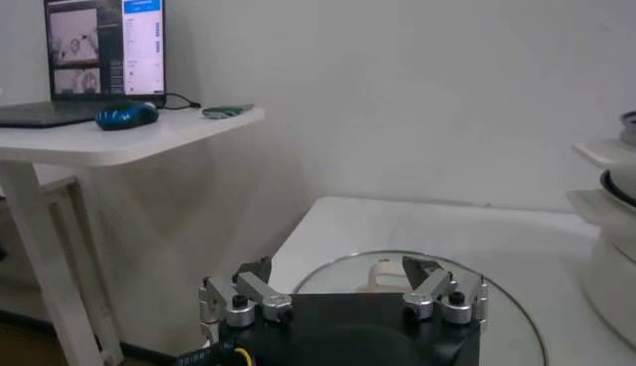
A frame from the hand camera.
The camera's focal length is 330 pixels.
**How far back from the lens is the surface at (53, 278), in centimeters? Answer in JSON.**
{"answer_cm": 76.5}

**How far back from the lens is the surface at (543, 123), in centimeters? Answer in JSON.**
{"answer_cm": 59.4}

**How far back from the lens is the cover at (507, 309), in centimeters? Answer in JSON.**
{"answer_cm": 39.1}

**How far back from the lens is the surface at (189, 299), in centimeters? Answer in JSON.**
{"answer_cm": 104.1}

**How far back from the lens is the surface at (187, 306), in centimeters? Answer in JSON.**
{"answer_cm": 105.6}

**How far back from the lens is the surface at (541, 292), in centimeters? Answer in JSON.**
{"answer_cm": 41.7}

